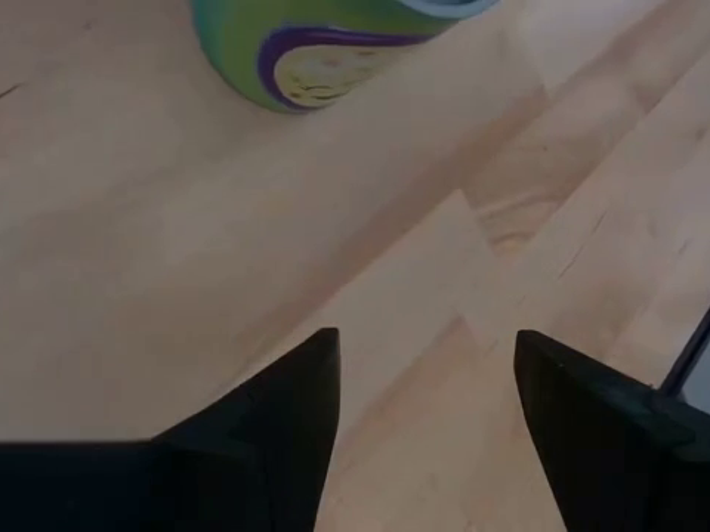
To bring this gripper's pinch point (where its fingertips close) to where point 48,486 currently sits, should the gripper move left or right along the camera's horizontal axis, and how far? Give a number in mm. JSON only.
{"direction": "left", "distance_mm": 41}

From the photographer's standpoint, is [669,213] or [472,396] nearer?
[472,396]

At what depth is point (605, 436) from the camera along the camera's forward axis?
2.67 inches

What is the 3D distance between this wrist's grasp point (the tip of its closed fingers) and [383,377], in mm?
92

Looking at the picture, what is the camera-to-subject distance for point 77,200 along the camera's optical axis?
0.15 m

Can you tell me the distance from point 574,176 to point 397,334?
0.453 ft

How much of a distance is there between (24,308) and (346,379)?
0.11m

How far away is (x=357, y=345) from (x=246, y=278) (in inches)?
2.02

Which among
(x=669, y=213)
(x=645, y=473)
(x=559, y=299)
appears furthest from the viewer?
(x=669, y=213)

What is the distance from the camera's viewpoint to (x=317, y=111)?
0.18m

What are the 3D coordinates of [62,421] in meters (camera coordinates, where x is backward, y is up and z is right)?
(-0.145, -0.046, -0.085)

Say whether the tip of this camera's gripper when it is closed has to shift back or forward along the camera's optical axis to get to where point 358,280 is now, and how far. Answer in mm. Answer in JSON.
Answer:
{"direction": "forward", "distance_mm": 82}

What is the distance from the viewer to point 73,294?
0.15 m

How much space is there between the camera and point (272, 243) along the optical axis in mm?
174

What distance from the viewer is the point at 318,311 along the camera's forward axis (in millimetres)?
182

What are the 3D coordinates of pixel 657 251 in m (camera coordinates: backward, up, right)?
(-0.291, 0.009, 0.194)

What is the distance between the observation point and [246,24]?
0.13 m

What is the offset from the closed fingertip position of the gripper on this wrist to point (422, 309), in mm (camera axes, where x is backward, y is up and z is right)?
(-97, 1, 11)

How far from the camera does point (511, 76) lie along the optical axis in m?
0.23

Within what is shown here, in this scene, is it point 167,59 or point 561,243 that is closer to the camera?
point 167,59

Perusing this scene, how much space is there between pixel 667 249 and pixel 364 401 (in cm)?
23.5

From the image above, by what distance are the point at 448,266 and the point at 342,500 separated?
10.6cm

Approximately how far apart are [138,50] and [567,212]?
0.21 metres

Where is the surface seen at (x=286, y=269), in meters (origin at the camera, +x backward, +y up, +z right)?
(-0.176, -0.001, -0.025)

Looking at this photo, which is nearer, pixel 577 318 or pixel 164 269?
pixel 164 269

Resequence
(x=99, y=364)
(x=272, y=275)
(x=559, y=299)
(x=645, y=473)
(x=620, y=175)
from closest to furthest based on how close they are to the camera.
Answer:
1. (x=645, y=473)
2. (x=99, y=364)
3. (x=272, y=275)
4. (x=559, y=299)
5. (x=620, y=175)

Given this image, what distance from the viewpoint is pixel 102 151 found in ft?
0.49
